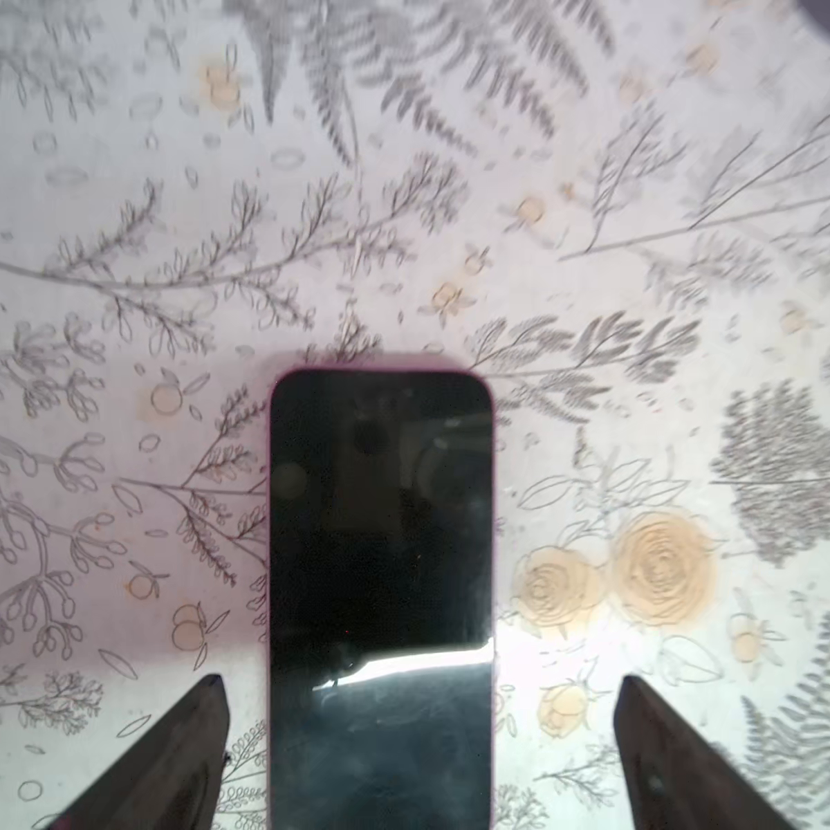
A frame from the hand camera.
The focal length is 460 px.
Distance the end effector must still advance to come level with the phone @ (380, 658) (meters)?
0.041 meters

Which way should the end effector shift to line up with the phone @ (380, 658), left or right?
Left

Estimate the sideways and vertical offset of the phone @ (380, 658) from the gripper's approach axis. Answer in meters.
0.012 meters left, 0.037 meters down

